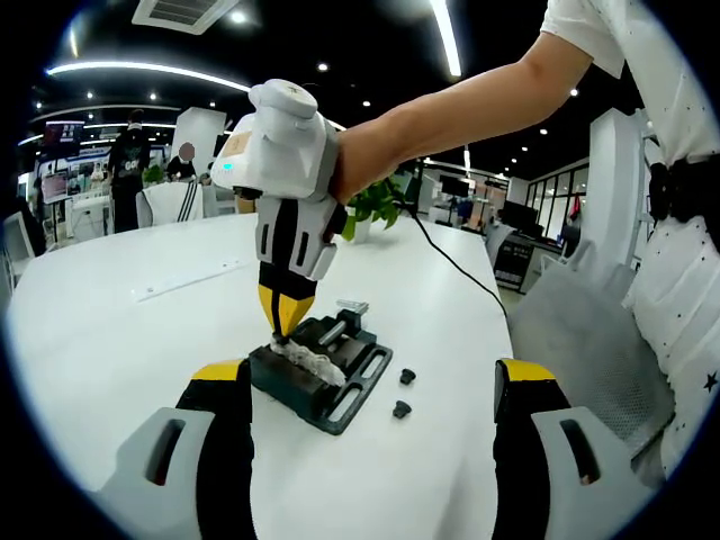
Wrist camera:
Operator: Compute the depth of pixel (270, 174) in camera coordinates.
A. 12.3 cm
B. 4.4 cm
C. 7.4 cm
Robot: A. 12.3 cm
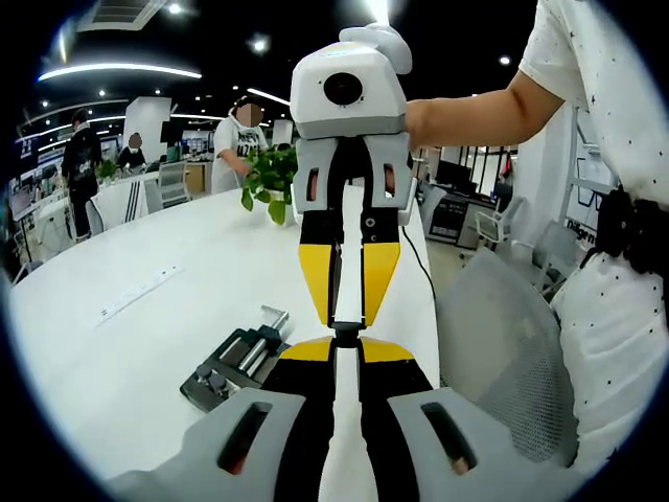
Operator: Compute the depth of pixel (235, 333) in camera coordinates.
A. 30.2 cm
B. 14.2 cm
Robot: A. 30.2 cm
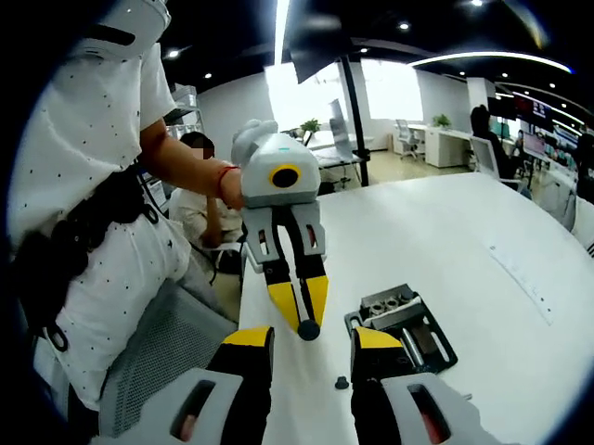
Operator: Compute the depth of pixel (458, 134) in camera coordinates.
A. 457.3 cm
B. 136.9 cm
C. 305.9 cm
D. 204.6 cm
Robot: D. 204.6 cm
